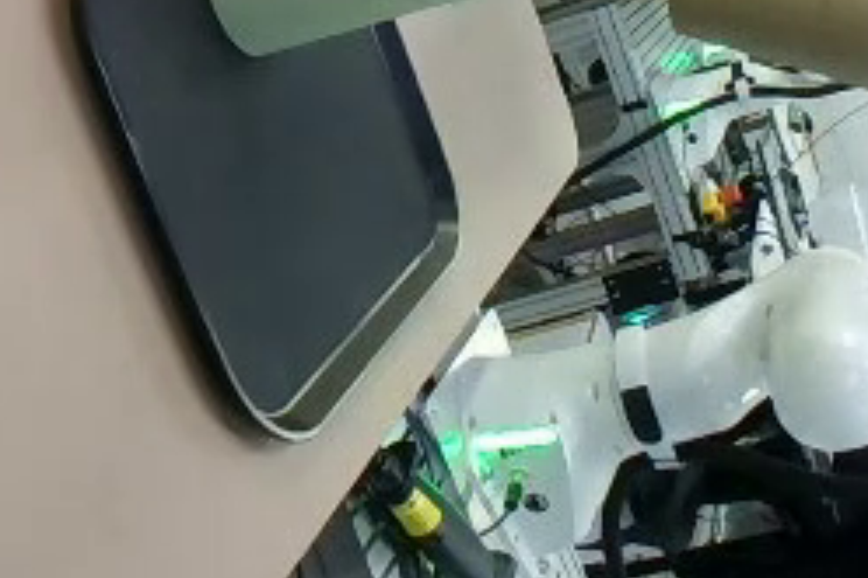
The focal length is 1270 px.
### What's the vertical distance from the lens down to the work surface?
The camera is at 316 millimetres.

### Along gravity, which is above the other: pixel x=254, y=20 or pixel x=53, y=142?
It's pixel x=254, y=20.

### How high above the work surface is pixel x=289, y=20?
It's 43 millimetres up.

